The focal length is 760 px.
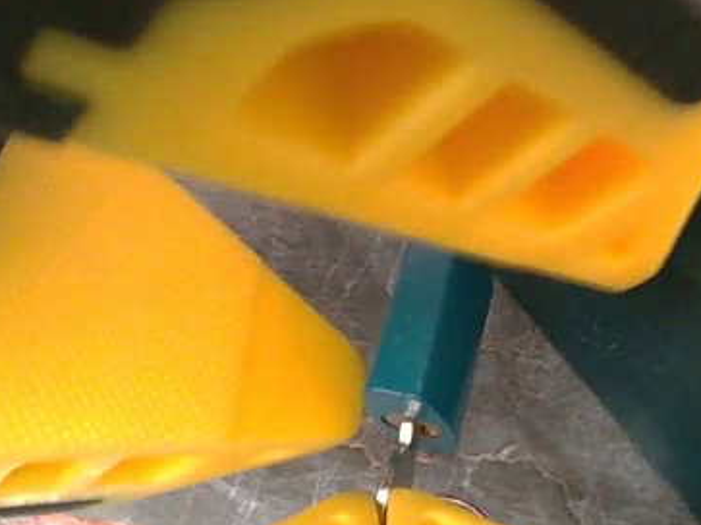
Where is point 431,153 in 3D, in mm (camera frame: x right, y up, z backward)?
(5, 7, -51)

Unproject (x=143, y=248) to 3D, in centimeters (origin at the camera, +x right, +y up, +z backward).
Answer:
(-2.6, 0.2, -9.5)

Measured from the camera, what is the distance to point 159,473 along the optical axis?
0.095 meters

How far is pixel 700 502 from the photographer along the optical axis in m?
0.123

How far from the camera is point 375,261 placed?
161mm

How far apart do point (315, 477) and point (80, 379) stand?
0.222 feet

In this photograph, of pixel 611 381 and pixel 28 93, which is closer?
pixel 28 93

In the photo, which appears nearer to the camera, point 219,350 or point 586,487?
point 219,350

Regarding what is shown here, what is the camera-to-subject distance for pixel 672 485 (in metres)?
0.130

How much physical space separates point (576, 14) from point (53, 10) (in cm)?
2.5

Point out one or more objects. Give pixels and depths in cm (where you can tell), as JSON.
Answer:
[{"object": "padlock", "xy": [427, 336], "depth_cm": 10.7}, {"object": "thin metal key", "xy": [394, 466]}]

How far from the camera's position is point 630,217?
6.1cm

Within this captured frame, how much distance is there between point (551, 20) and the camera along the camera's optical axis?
3.8 centimetres

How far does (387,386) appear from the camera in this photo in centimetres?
10.5

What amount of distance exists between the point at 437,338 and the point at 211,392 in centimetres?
3.3

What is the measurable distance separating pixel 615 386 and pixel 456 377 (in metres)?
0.035

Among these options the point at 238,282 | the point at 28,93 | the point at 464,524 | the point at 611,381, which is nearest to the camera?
the point at 28,93

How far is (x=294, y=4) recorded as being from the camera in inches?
1.28
